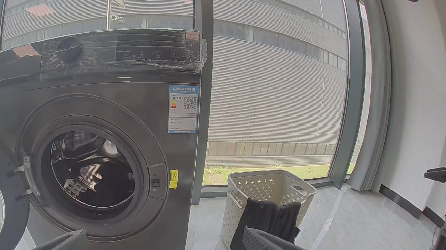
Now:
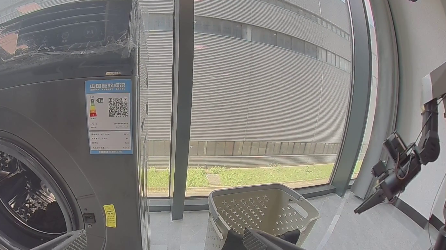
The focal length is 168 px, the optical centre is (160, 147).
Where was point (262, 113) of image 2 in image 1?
[267, 112]
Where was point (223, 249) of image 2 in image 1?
[243, 215]
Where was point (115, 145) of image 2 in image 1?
[185, 127]
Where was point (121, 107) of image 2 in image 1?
[191, 103]
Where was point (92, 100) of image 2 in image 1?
[173, 97]
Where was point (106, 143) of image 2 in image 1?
[180, 126]
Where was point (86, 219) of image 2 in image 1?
[153, 183]
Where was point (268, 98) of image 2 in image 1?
[272, 99]
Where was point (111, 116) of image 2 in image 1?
[185, 108]
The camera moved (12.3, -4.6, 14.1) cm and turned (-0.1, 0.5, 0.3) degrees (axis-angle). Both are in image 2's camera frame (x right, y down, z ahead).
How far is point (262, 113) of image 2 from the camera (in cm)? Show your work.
In image 1: (267, 112)
Lens distortion: too large to triangulate
Estimated depth: about 90.7 cm
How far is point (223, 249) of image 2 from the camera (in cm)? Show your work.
In image 1: (243, 215)
Lens distortion: too large to triangulate
Estimated depth: about 41.2 cm
